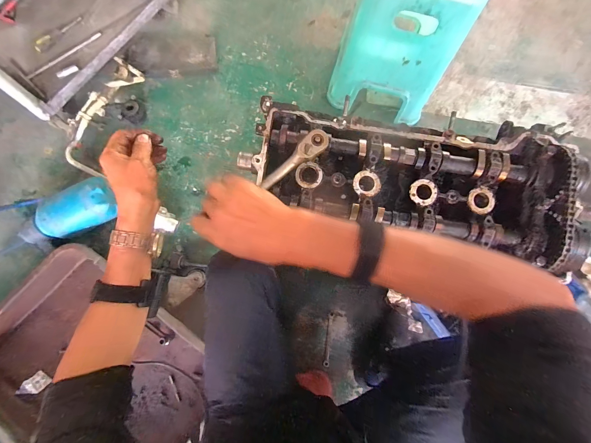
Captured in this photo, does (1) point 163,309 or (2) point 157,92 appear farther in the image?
(2) point 157,92

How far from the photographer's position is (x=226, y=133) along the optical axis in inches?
39.32

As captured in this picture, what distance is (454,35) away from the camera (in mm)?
746

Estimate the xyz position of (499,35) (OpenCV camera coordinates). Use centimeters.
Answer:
(96.1, -87.4, 126.9)

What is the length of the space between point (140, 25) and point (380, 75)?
0.87 m

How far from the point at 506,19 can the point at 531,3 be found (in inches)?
4.05

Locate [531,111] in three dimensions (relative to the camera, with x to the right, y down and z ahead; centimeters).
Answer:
(94.6, -44.2, 108.0)

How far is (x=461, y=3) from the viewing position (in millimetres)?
675

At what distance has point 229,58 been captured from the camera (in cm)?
107.7

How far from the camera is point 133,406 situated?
761 mm

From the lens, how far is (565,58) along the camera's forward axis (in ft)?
3.88

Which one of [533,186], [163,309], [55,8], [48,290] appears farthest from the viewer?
[55,8]

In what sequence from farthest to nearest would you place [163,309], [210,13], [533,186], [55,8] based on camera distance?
[210,13] → [55,8] → [163,309] → [533,186]

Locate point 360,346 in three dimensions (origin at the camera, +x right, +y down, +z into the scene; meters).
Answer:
(0.200, 0.386, 0.833)

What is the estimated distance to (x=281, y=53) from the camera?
1118mm

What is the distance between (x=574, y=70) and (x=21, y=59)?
2091mm

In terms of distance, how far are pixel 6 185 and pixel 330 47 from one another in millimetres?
1350

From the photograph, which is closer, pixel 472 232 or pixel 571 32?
pixel 472 232

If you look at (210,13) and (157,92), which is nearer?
(157,92)

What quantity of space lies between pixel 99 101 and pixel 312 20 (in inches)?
35.61

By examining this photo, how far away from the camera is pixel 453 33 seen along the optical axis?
0.74 metres

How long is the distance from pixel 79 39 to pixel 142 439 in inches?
49.33

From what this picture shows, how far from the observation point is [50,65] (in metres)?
0.86
